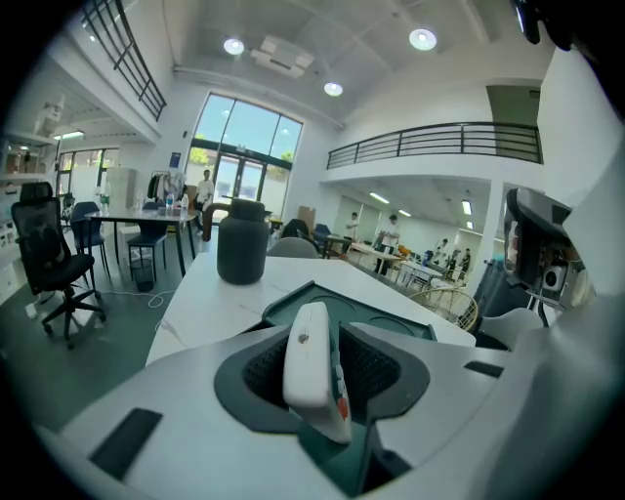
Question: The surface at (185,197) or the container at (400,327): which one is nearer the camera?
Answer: the container at (400,327)

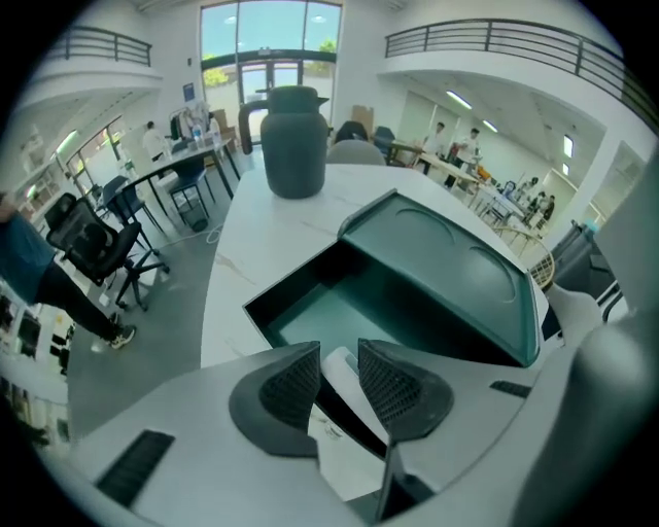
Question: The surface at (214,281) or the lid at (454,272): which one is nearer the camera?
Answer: the lid at (454,272)

